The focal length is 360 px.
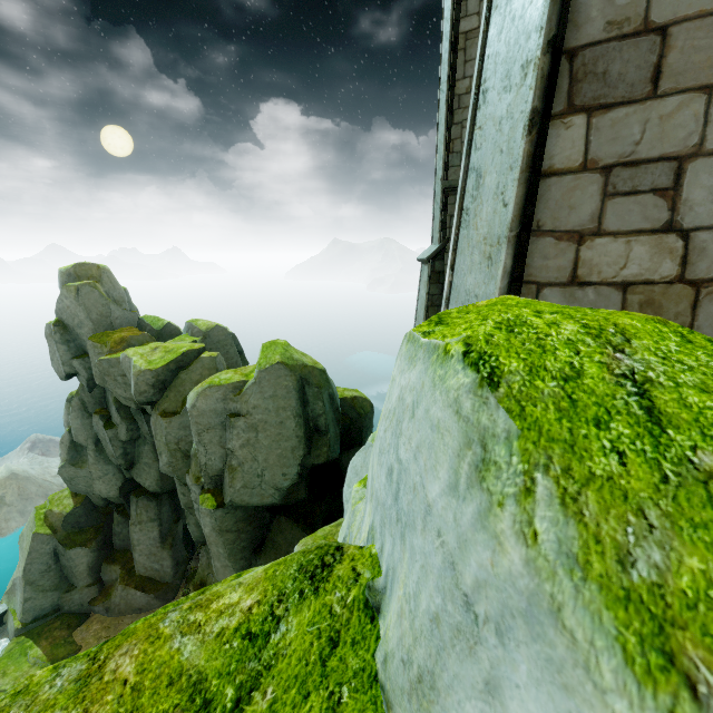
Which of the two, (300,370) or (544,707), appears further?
(300,370)

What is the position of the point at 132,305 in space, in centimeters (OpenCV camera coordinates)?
(-1392, -314, 2211)

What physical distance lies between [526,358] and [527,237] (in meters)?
2.07

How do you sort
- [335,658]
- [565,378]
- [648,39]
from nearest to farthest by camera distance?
1. [565,378]
2. [335,658]
3. [648,39]

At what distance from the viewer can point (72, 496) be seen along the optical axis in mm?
22391

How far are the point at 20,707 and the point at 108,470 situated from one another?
2464 cm

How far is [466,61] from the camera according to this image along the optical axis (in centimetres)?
952

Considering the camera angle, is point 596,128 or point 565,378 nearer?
point 565,378

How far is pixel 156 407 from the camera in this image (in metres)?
15.2

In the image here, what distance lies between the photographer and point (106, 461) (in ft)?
68.4

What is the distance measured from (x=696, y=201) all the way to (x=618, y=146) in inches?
21.9

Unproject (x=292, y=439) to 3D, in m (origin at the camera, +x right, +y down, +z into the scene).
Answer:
(-2.21, 2.87, 12.31)

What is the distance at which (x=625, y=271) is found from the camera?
7.68 ft

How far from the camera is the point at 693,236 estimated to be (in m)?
2.16

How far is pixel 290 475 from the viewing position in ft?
40.9

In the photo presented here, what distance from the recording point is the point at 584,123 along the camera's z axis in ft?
7.51

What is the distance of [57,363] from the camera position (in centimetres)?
1967

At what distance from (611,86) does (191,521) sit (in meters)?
19.7

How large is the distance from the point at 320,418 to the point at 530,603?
12.5 meters

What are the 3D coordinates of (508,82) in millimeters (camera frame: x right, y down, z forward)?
(1077, -1937, 2525)

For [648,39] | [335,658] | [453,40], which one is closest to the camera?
[335,658]

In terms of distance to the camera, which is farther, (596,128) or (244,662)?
(596,128)

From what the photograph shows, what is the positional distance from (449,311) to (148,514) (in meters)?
25.9
